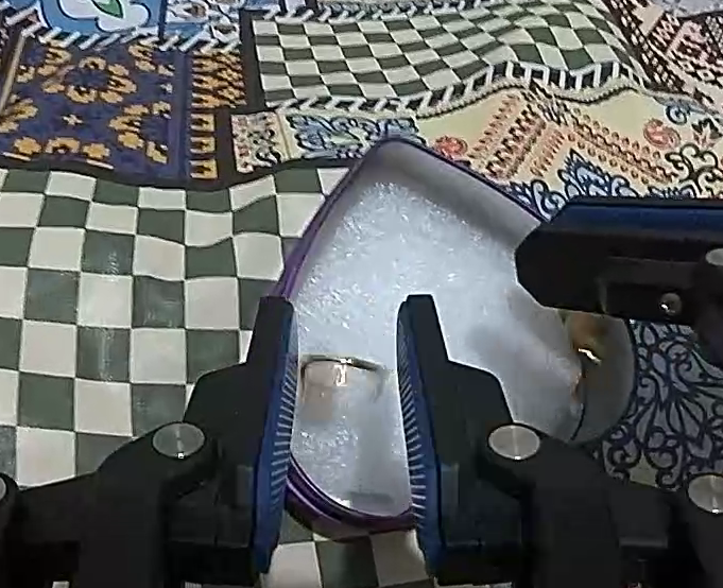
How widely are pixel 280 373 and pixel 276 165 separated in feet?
0.405

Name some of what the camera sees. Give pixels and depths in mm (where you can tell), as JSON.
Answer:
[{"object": "gold glint", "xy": [587, 350], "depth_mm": 172}, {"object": "thin metal ring", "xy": [340, 372]}]

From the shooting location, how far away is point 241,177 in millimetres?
210

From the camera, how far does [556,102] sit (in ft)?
0.859

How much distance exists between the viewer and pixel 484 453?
3.25 inches

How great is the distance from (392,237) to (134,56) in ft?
0.552

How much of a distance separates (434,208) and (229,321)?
0.213 feet

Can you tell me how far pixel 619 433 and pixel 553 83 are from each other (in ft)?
0.528

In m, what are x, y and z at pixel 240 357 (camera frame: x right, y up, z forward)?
(-0.032, -0.017, 0.172)

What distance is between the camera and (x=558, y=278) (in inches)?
5.17

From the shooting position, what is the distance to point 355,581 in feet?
0.518

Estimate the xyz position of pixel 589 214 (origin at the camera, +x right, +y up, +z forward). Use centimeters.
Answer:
(4.9, 1.6, 13.3)

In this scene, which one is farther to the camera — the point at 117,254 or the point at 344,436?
the point at 117,254

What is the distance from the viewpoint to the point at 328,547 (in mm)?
161

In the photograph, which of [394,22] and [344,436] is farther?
[394,22]

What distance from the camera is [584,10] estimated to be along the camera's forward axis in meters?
0.311

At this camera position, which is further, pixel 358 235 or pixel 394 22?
pixel 394 22

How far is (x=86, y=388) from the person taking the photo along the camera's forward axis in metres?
0.156
